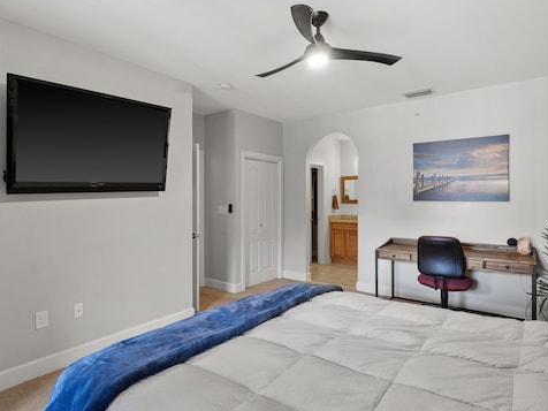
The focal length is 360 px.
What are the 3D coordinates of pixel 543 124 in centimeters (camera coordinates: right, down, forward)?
(271, -82, 377)

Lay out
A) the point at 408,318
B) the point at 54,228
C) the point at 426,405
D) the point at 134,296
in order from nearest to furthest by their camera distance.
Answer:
the point at 426,405 → the point at 408,318 → the point at 54,228 → the point at 134,296

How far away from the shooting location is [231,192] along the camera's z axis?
482cm

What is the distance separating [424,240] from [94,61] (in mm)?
3422

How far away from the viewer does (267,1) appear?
7.09 feet

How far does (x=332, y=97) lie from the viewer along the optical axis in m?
4.28

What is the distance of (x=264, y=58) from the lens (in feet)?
9.92

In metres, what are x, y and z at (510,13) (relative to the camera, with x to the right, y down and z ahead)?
(1.52, -1.24, 2.39)

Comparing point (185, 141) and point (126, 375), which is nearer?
point (126, 375)

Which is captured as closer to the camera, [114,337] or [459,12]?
[459,12]

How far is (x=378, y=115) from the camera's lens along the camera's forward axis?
15.6 ft

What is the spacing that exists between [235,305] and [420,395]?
113 cm

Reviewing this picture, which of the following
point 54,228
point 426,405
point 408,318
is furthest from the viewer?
point 54,228

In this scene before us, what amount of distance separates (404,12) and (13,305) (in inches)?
128

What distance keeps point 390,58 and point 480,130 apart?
2.30 metres

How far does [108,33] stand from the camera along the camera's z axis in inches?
100

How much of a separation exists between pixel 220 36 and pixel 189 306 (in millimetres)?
2604

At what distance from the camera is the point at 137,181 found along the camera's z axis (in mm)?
3091

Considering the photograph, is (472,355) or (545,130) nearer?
(472,355)

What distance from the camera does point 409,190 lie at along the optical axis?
14.9 ft

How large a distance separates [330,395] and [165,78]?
3107mm

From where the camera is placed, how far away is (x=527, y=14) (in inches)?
94.8

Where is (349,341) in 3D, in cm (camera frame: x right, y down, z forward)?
(34, 62, 170)
